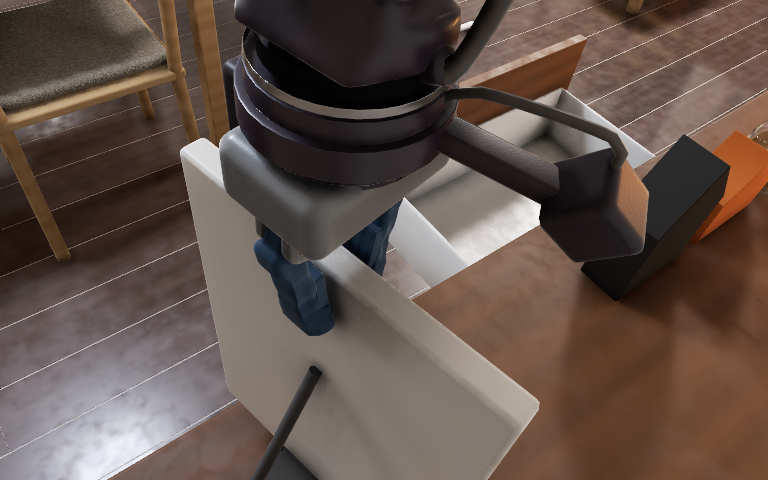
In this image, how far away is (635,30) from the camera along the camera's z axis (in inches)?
99.21

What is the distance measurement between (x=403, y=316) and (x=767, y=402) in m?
0.50

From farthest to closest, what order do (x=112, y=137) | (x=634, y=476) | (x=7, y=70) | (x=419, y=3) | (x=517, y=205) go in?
(x=112, y=137) → (x=7, y=70) → (x=517, y=205) → (x=634, y=476) → (x=419, y=3)

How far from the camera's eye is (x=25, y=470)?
119.7cm

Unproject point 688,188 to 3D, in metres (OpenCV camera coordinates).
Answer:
(0.275, -0.046, 0.539)

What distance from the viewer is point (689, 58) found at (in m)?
2.42

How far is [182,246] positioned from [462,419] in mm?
1461

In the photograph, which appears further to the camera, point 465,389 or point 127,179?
point 127,179

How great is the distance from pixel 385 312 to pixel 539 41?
2389 millimetres

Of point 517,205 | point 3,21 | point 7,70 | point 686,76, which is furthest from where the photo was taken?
point 686,76

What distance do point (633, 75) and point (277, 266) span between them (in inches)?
94.88

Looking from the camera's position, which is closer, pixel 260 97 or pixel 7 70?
pixel 260 97

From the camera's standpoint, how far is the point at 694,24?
2.60 m

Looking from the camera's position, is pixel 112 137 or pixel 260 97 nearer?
pixel 260 97

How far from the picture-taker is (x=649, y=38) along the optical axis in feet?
8.17

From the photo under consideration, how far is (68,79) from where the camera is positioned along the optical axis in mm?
1294

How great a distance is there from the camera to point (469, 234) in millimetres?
962

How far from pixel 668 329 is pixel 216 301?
46.6 centimetres

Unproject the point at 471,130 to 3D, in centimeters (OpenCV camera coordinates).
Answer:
(2.6, -3.3, 17.9)

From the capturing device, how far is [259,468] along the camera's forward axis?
1.117ft

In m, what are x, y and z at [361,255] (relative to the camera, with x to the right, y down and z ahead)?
(-0.010, 0.007, 0.263)

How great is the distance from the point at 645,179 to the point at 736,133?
0.592 feet

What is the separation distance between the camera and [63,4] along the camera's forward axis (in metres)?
1.47
